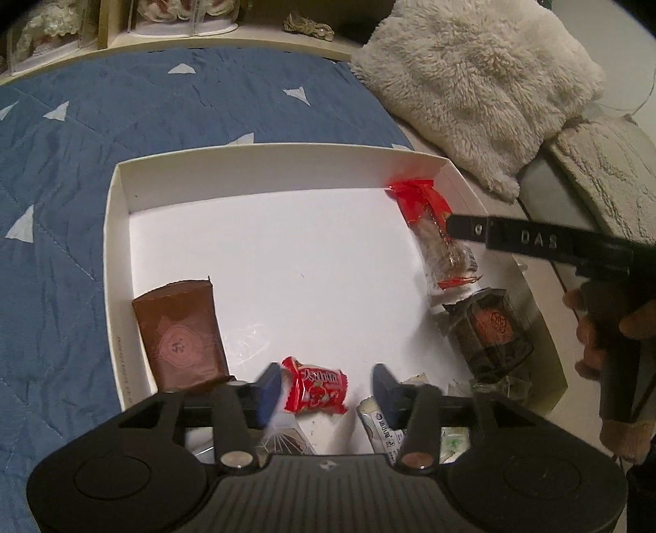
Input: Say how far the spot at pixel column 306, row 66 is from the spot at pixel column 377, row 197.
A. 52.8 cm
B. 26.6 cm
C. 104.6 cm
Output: B
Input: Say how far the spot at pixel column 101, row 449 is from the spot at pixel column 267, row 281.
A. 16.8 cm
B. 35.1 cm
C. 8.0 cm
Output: A
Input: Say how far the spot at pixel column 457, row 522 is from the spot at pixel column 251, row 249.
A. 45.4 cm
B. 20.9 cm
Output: B
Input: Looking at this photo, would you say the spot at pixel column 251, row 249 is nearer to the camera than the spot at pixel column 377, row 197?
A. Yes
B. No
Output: A
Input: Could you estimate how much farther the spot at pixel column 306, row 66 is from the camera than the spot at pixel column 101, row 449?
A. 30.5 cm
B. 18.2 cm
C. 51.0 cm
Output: A
